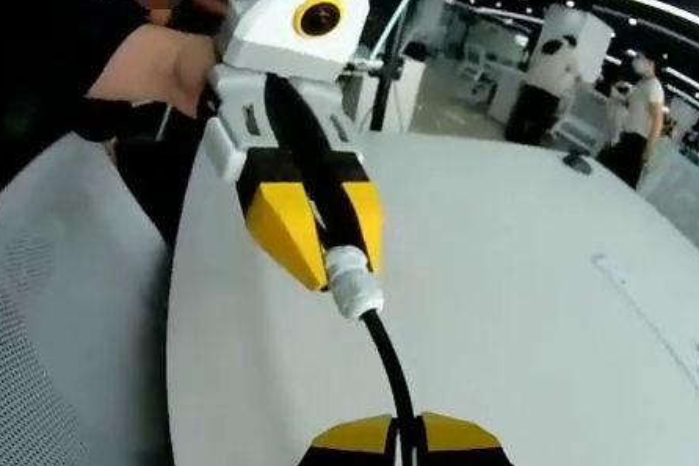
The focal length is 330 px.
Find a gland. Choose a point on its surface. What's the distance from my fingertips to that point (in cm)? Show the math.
Where the fingertips would meet: at (402, 407), depth ≈ 12.5 cm
Gland: at (353, 286), depth ≈ 13.3 cm
Forward = object depth - fingertip depth = 13.3 - 12.5 = 0.8 cm
Right of the fingertips ≈ -2.0 cm
Down from the fingertips ≈ -4.9 cm
Straight-line distance = √(forward² + right² + down²) = √(0.8² + (-2.0)² + (-4.9)²) = 5.4 cm
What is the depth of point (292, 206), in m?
0.141
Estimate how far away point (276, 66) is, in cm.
16.6
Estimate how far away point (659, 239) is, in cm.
62.6
